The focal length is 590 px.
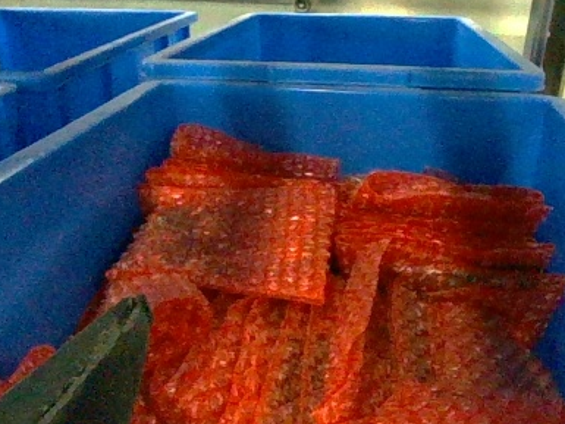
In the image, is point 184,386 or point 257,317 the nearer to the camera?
point 184,386

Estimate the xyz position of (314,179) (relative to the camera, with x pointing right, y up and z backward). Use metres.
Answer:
(0.025, 0.026, -0.460)

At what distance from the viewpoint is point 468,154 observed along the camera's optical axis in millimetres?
495

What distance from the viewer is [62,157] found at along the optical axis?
366 mm

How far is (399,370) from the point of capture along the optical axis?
1.032 feet

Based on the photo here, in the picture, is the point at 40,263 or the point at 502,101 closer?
the point at 40,263

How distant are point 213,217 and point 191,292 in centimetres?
10.3

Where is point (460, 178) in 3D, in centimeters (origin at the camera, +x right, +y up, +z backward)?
(15.5, 3.0, -50.4)

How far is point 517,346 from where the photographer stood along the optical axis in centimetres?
36.7

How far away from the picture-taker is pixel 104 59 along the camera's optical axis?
654mm

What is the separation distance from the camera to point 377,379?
0.998 feet

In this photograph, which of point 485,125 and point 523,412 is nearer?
point 523,412

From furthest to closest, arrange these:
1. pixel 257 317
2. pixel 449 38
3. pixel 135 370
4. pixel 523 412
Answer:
pixel 449 38
pixel 257 317
pixel 523 412
pixel 135 370

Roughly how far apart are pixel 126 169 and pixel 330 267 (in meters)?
0.172

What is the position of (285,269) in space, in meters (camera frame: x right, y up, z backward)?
(0.002, -0.035, -0.364)

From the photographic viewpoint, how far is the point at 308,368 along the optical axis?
0.305 meters

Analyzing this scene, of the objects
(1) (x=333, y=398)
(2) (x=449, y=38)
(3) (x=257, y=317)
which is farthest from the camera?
(2) (x=449, y=38)

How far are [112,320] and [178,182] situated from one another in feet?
1.228

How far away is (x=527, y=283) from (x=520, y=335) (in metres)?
0.034

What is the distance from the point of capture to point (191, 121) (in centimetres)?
51.9

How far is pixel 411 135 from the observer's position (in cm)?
49.7

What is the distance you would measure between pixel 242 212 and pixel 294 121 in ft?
0.399
